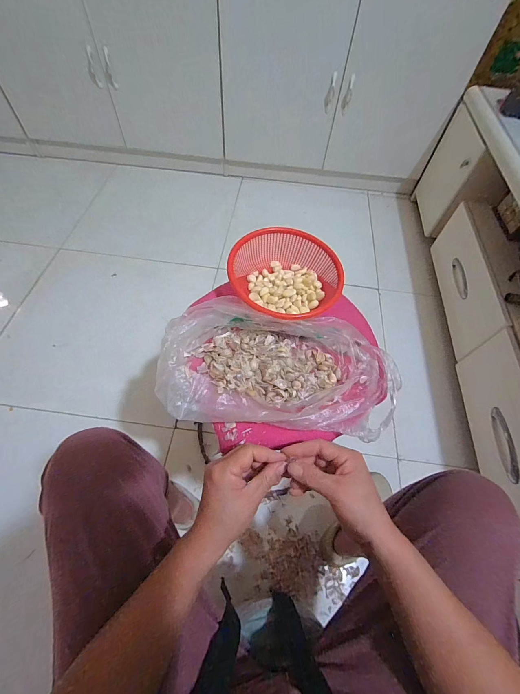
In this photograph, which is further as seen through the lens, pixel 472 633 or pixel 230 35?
pixel 230 35

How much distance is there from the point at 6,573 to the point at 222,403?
2.161 ft

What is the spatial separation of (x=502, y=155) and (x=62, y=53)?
1.431 meters

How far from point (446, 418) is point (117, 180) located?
151.6 cm

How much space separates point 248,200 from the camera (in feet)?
4.360

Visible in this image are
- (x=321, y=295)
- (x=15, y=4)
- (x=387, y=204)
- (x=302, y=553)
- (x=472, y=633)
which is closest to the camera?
(x=472, y=633)

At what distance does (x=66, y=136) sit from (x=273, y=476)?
61.19 inches

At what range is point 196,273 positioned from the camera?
1131 millimetres

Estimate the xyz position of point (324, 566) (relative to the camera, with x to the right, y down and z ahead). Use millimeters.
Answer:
(144, 491, 664)

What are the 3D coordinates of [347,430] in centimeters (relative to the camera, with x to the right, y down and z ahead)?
(10.7, 10.3, 36.5)

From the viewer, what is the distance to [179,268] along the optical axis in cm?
111.2

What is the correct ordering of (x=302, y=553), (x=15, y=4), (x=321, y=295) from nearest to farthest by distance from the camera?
(x=321, y=295) → (x=302, y=553) → (x=15, y=4)

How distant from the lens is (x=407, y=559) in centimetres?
27.8

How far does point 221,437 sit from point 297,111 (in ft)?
4.140

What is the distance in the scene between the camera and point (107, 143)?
4.029ft

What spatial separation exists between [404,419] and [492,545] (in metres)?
0.539

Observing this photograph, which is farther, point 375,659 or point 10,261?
point 10,261

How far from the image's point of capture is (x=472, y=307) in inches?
34.86

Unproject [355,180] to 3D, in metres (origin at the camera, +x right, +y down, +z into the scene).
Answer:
(0.447, -0.780, 1.398)

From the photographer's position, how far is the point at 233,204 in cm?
130.6

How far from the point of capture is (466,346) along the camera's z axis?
2.927ft

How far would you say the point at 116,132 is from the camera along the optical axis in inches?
47.18

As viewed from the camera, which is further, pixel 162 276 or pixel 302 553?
pixel 162 276
